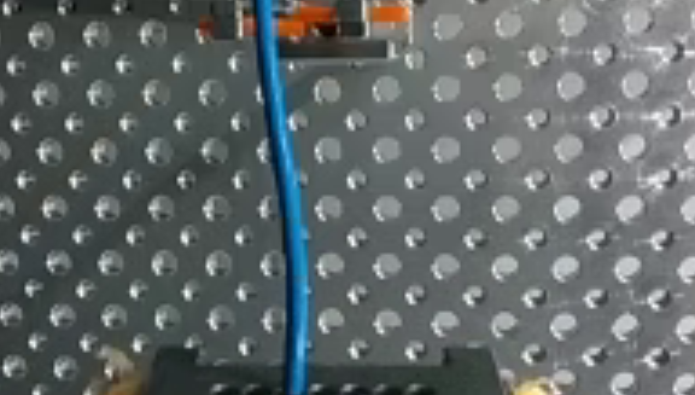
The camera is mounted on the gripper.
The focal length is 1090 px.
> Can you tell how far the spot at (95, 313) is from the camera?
Close to 39.2 cm.
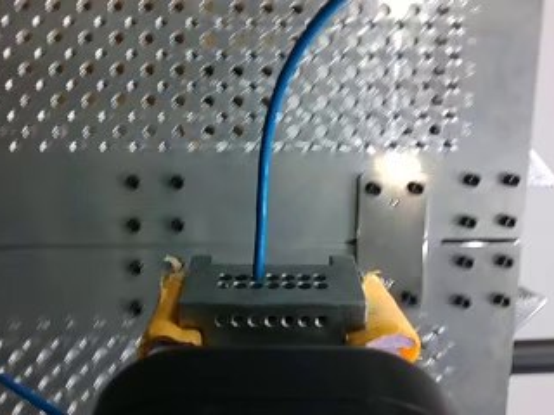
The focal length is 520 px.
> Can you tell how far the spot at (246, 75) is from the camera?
Close to 36.0 cm.
